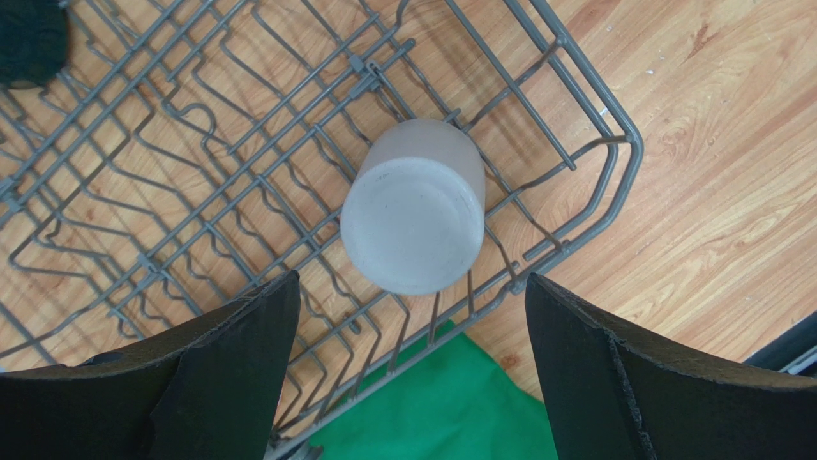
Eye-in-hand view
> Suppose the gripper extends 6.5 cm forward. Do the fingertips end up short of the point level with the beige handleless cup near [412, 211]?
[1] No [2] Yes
1
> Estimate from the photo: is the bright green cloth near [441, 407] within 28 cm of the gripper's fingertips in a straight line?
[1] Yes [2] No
1
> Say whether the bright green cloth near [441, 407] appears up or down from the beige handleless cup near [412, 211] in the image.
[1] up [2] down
2
